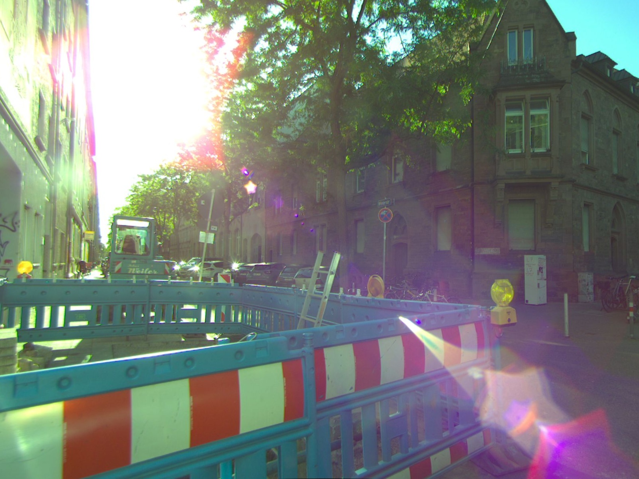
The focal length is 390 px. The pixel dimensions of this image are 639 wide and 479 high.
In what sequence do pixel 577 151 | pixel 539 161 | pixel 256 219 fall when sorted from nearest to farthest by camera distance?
1. pixel 539 161
2. pixel 577 151
3. pixel 256 219

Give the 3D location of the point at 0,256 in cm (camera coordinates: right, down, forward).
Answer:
(-642, 34, 808)

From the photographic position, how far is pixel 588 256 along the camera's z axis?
1651cm

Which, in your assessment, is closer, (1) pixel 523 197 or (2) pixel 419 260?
(1) pixel 523 197

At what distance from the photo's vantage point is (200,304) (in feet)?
25.2

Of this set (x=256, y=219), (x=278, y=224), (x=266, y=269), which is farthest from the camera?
(x=256, y=219)

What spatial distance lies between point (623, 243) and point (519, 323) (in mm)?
13417

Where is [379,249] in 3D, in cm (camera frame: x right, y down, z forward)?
(338, 53, 2212)

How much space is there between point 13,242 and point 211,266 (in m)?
24.3

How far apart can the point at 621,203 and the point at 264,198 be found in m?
27.5

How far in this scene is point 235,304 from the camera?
8.09 m

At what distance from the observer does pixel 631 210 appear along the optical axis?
19.7 m

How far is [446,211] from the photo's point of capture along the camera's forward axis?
1781 centimetres

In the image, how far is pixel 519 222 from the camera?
1584cm

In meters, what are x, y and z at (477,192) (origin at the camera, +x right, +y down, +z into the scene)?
(6.51, -1.86, 16.03)

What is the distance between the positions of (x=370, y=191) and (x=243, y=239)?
2399cm

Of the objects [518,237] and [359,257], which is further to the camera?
[359,257]

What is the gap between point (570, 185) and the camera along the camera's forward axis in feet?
51.9

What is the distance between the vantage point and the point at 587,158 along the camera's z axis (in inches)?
670

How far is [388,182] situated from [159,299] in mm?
15612

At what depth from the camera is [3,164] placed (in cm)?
802

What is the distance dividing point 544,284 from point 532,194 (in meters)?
3.44
